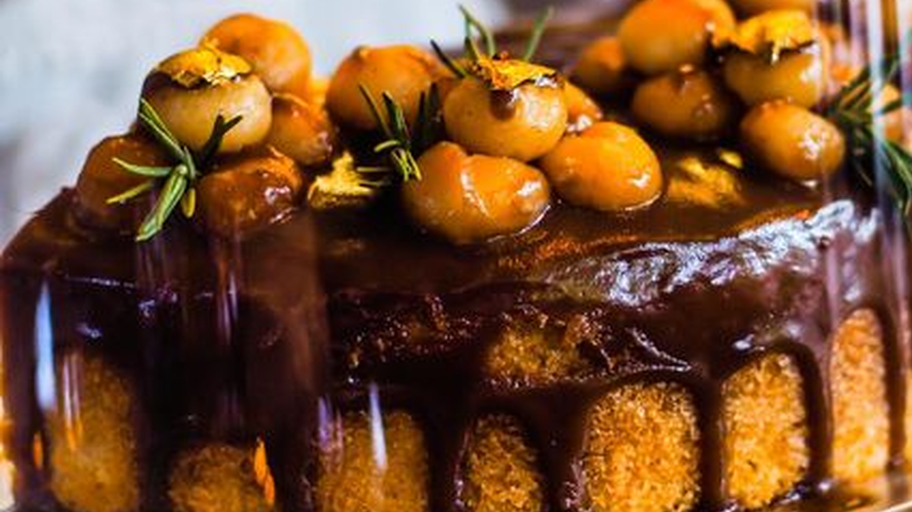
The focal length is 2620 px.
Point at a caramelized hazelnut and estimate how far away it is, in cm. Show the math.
Position in the image: (474, 196)
Edge pixels: (403, 191), (549, 198)
Span in the image = √((549 - 403)² + (198 - 191)²) = 146 px
Actual span ≈ 2.9 cm
Distance from the camera = focal length × actual span / span in the image = 2620 × 2.9 / 146 = 52.0 cm
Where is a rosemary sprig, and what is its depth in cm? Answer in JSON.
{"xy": [889, 153], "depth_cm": 55.7}
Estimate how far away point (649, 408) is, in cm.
53.1
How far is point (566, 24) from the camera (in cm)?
57.2
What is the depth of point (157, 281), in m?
0.519
